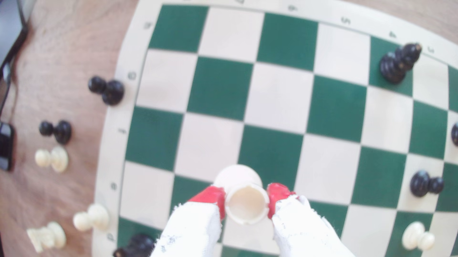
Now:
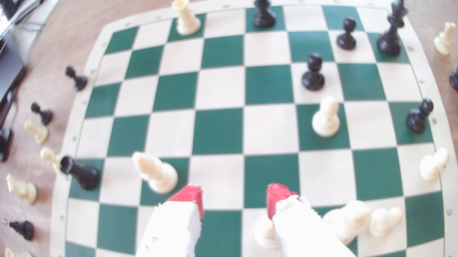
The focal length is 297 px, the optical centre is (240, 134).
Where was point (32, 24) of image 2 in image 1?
out of view
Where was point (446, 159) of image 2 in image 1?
out of view
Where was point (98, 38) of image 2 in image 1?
[136, 9]
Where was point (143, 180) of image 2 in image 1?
out of view
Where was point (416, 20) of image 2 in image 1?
out of view
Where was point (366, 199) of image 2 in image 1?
out of view
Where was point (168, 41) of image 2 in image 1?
[261, 54]
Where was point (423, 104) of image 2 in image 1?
out of view
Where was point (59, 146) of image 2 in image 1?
[91, 186]
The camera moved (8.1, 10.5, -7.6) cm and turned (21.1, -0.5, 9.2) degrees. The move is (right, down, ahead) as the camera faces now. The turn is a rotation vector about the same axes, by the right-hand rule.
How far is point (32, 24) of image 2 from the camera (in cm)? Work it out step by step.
Match in image 1: out of view, so can't triangulate
Estimated depth: about 37.5 cm
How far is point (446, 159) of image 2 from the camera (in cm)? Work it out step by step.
Match in image 1: out of view, so can't triangulate
Estimated depth: about 14.6 cm
